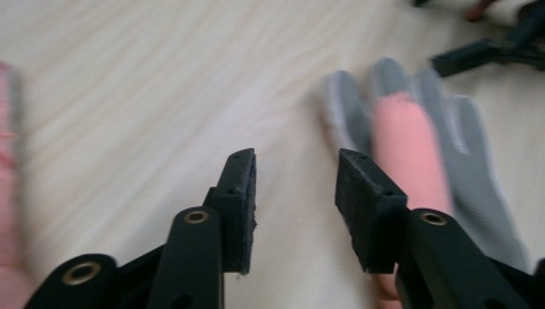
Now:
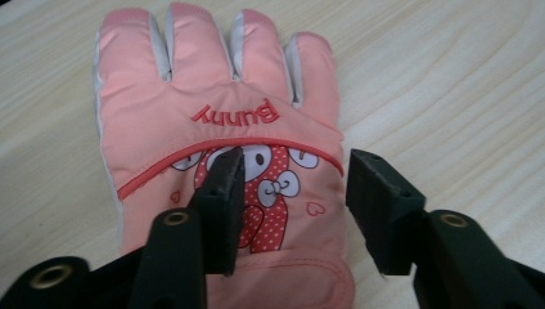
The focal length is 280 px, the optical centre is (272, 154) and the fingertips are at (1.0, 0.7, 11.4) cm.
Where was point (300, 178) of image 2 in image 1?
out of view
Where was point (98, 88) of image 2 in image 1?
out of view
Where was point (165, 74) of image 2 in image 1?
out of view
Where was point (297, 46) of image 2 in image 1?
out of view
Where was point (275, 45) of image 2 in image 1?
out of view
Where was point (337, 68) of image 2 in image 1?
[33, 83]
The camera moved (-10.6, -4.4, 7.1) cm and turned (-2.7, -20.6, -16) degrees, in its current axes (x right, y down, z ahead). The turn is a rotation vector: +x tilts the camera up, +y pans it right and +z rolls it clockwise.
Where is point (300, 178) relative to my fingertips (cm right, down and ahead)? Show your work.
In image 1: out of view, so can't triangulate
Depth ≈ 10.7 cm
Right of the camera = (x − centre x) × depth / focal length = (300 − 272) × 10.7 / 280 = 1.1 cm
Down from the camera = (y − centre y) × depth / focal length = (178 − 154) × 10.7 / 280 = 0.9 cm
Offset = (right, down, depth) − fingertips = (1.1, 0.9, 10.7) − (1.0, 0.7, 11.4) = (0.1, 0.2, -0.7) cm
Would the fingertips close on that exact spot? yes
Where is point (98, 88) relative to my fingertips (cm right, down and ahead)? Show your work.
In image 1: out of view, so can't triangulate
Depth ≈ 12.0 cm
Right of the camera ≈ -7.6 cm
Down from the camera ≈ -2.9 cm
Offset = (right, down, depth) − fingertips = (-7.6, -2.9, 12.0) − (1.0, 0.7, 11.4) = (-8.6, -3.6, 0.6) cm
Would the fingertips close on that exact spot? no
